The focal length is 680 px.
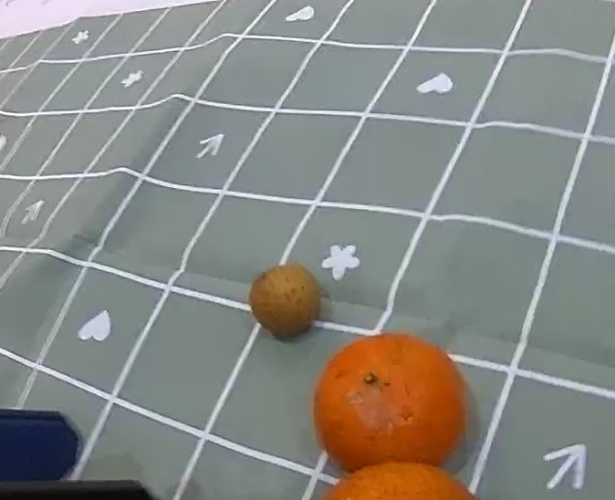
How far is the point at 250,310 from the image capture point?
9.89 inches

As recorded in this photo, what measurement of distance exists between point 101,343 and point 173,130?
0.117m

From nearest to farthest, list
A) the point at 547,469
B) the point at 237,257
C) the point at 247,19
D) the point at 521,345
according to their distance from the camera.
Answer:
the point at 547,469 → the point at 521,345 → the point at 237,257 → the point at 247,19

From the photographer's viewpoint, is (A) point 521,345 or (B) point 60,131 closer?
(A) point 521,345

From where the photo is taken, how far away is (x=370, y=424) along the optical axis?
0.560ft

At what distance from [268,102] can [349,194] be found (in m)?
0.082

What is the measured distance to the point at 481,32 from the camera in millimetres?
301

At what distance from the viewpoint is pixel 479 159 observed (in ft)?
0.831

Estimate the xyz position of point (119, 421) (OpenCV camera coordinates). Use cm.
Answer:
(-7.2, 6.2, 24.6)

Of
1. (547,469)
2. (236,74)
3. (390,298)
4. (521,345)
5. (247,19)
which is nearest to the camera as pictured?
(547,469)

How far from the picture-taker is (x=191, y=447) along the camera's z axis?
0.227 metres

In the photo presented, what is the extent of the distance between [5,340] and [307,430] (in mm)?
161

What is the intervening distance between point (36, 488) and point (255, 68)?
10.47 inches

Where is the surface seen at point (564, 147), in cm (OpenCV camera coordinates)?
(9.4, -4.1, 24.3)

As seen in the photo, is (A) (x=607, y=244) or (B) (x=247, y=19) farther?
(B) (x=247, y=19)

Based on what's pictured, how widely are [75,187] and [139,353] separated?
0.393 ft

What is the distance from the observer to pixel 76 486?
0.120 metres

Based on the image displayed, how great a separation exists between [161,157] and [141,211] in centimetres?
3.3

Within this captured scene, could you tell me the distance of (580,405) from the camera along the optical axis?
184 millimetres

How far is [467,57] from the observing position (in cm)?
29.3

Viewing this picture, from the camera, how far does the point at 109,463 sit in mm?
236

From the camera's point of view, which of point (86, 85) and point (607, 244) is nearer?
point (607, 244)

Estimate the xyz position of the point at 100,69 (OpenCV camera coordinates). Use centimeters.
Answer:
(-13.2, -11.7, 41.3)
